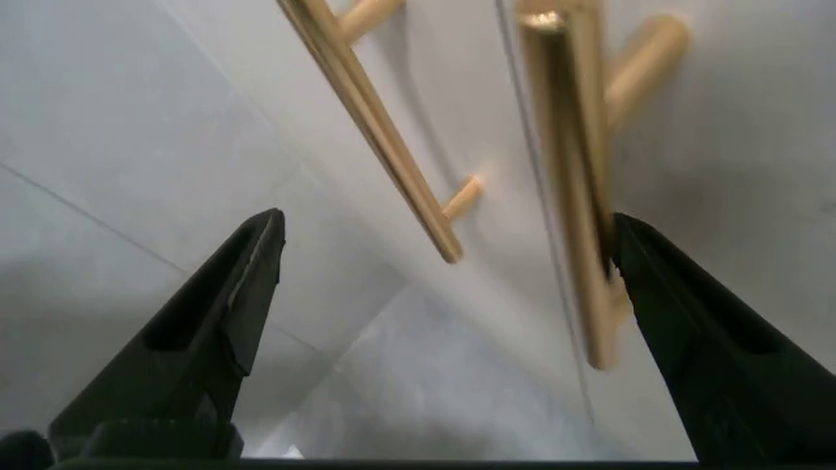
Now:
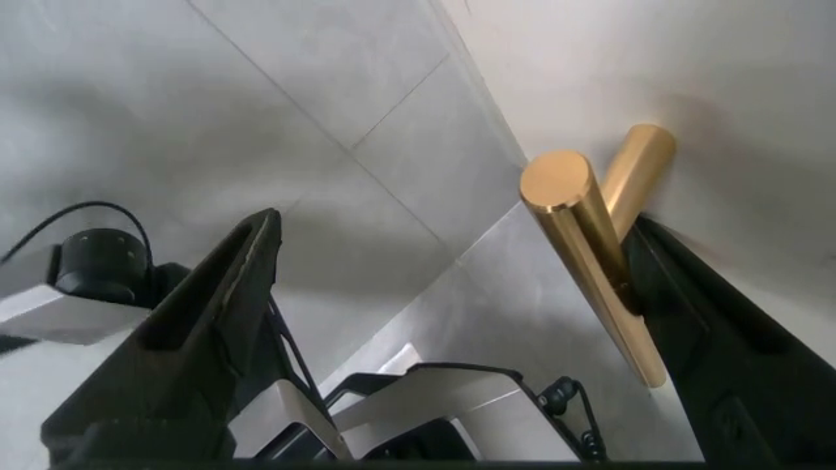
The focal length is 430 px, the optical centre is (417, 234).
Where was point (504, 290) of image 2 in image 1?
[385, 396]
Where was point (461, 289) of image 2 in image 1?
[341, 398]
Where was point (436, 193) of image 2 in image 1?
[302, 303]
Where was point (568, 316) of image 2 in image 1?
[452, 422]
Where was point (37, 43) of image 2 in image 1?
out of view
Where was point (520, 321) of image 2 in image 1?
[403, 431]
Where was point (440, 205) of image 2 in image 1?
[308, 314]
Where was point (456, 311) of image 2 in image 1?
[336, 425]
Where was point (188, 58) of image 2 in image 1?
out of view
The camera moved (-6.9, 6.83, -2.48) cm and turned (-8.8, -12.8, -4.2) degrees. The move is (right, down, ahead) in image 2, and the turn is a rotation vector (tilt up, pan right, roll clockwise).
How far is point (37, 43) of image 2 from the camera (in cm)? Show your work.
Match in image 1: out of view, so can't triangulate
Depth by eye: about 42.8 cm
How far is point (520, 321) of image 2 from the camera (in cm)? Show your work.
Match in image 1: (403, 431)
Lens distortion: small
Without the rotation = (403, 431) rotated by (8.8, 12.8, 4.2) degrees = (487, 360)
Shift in y = 360 - 321 = 39 px
Pixels from centre = 360 - 234 = 126 px
Depth = (focal length * move down - pixels from centre * move ahead) / shift = (430 * 6.83 - 126 * (-2.48)) / 39 = (2936.9 - (-312.48)) / 39 = 3249.38 / 39 = 83.3 cm
